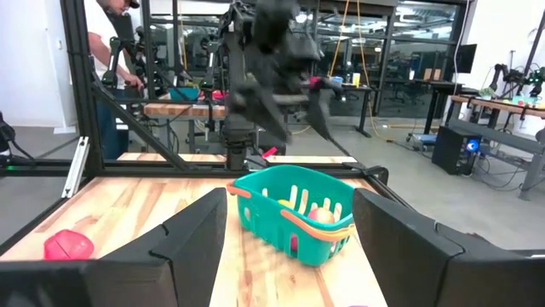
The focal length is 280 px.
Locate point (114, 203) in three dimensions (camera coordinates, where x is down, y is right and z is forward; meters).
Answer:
(0.109, -0.340, 0.588)

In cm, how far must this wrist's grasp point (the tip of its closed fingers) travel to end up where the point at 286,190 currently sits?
51.3

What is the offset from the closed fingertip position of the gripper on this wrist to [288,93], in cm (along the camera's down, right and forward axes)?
(-10.6, 1.2, 30.0)

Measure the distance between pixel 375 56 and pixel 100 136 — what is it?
490.5cm

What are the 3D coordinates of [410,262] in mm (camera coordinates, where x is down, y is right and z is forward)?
(29, 36, 72)

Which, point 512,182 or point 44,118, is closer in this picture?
point 512,182

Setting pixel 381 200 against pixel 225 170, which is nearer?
pixel 381 200

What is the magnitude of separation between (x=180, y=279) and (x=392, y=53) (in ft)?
17.781

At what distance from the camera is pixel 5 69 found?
11.404ft

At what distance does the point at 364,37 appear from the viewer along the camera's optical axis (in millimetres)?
4665

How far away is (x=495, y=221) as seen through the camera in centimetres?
233.9

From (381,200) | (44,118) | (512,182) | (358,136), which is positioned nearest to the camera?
(381,200)

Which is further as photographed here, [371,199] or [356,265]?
[356,265]

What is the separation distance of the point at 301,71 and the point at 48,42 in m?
4.383

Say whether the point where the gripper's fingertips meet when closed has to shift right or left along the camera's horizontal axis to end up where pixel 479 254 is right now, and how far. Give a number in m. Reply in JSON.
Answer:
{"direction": "right", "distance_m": 0.034}

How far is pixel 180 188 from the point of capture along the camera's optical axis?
67.6 centimetres

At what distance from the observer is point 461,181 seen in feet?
10.214

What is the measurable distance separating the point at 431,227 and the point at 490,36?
16.450 ft

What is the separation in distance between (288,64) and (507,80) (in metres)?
3.930

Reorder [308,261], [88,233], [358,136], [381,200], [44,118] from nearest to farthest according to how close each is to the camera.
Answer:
1. [381,200]
2. [308,261]
3. [88,233]
4. [44,118]
5. [358,136]

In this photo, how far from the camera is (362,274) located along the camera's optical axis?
1.429ft

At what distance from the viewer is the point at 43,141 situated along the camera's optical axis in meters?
3.330

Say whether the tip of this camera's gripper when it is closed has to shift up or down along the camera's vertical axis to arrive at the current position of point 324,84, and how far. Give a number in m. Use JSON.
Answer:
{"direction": "up", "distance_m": 0.126}

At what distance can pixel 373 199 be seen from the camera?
0.304 ft

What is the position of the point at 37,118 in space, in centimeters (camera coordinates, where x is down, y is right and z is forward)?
(-45.0, -317.0, 367.9)

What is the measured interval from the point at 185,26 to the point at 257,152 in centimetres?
344.5

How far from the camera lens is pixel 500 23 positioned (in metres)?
3.689
